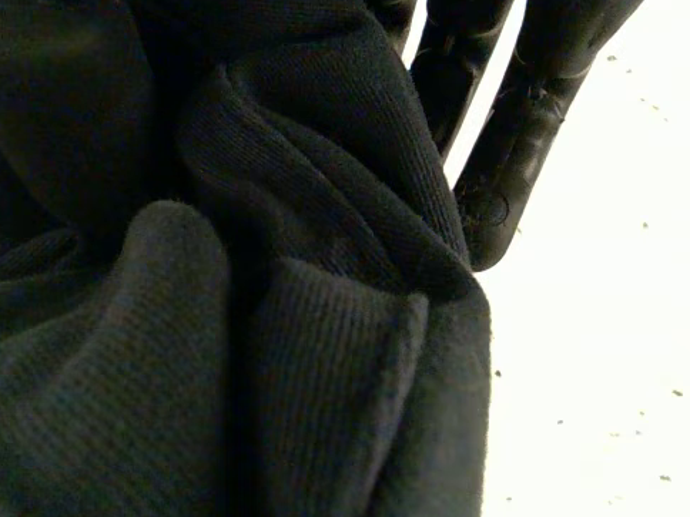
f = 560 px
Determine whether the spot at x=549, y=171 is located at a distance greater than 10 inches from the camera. yes
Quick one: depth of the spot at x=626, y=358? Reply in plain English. Its depth is about 19.9 inches.
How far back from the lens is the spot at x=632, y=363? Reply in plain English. The camera is 19.8 inches from the spot at x=632, y=363.
